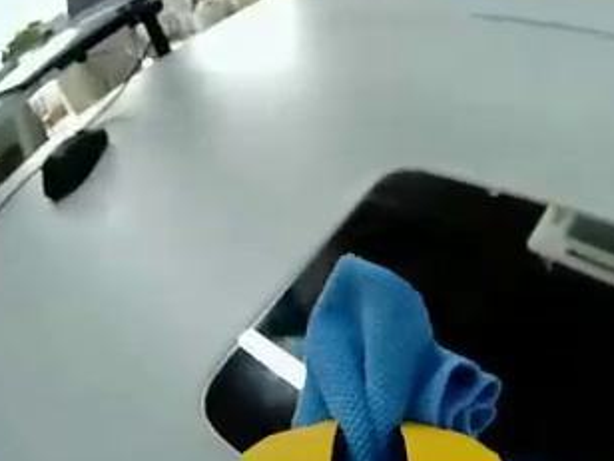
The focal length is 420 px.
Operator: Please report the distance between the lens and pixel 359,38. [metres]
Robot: 0.395 metres
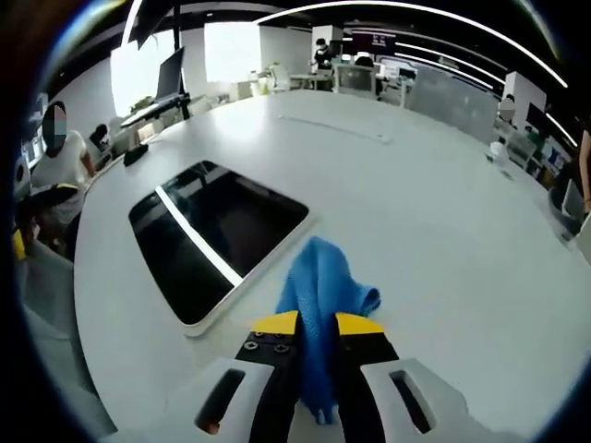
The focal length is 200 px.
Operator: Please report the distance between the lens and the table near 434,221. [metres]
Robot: 0.191 metres
